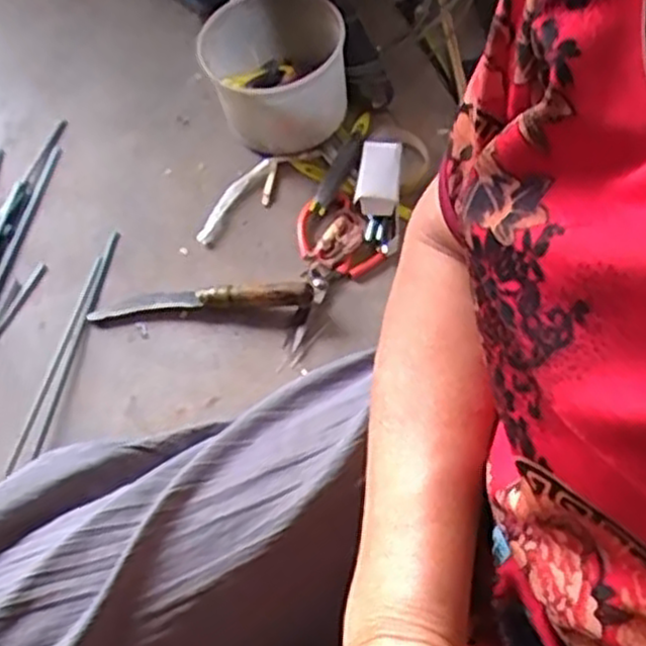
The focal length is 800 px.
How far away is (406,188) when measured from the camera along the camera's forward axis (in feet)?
3.051

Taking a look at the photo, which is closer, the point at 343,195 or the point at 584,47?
the point at 584,47

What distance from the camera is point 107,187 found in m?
0.931

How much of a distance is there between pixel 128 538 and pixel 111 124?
0.709 meters

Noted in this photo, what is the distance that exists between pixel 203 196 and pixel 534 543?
0.718 m

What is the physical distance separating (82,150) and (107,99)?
0.096 meters

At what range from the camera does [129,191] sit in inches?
36.52

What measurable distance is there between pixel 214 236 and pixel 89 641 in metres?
0.589

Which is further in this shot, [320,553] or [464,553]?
[320,553]

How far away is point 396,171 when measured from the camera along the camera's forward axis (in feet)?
2.837

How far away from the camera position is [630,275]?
0.717 feet

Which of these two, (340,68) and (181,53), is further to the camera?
(181,53)

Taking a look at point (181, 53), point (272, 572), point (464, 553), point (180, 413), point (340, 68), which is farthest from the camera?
point (181, 53)

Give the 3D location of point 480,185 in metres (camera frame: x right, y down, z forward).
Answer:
(0.055, -0.048, 0.277)

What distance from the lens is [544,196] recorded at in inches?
10.22

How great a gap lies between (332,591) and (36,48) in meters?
0.914

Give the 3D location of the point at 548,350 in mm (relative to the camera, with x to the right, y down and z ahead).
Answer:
(69, 8, 244)

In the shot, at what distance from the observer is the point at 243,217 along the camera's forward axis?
2.979 ft

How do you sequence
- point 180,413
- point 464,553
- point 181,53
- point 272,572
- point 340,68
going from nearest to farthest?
point 464,553
point 272,572
point 180,413
point 340,68
point 181,53

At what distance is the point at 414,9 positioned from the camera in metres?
1.005

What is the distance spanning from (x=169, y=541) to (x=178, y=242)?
1.796ft

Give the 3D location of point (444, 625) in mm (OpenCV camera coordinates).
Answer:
(46, 115, 304)

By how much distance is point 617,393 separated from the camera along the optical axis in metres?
0.228
